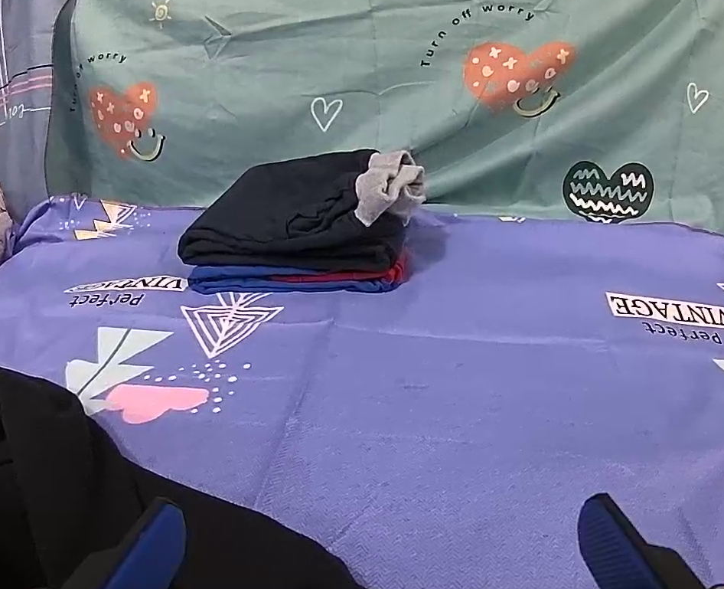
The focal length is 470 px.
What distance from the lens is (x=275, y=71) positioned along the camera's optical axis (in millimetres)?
599

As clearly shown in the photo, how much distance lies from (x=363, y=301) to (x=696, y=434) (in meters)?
0.31

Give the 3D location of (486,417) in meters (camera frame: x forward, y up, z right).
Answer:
(0.296, -0.080, 0.083)

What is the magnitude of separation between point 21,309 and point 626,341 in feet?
2.17

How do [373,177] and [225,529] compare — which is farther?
[373,177]

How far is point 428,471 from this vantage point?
0.25m

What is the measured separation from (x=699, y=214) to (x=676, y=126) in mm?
142

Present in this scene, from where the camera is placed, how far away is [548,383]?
32.8 centimetres

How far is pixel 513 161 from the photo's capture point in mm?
603

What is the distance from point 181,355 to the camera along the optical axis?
38.4cm

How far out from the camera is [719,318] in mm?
411

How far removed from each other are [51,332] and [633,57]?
31.99 inches

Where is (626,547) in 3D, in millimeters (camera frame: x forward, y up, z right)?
(76, -51, 55)

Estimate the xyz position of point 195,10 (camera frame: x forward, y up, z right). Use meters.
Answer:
(0.570, 0.425, -0.243)

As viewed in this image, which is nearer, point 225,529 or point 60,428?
point 225,529

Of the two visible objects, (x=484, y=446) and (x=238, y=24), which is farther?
(x=238, y=24)

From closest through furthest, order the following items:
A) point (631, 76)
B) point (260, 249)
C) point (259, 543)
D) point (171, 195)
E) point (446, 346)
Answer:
point (259, 543) < point (446, 346) < point (260, 249) < point (631, 76) < point (171, 195)

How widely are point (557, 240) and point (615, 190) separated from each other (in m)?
0.19

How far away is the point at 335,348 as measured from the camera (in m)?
0.38

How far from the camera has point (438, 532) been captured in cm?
21.0

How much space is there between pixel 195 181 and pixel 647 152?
68.3cm

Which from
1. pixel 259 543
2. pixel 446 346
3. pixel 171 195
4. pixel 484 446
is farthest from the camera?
pixel 171 195

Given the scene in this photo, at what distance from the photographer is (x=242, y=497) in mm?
235
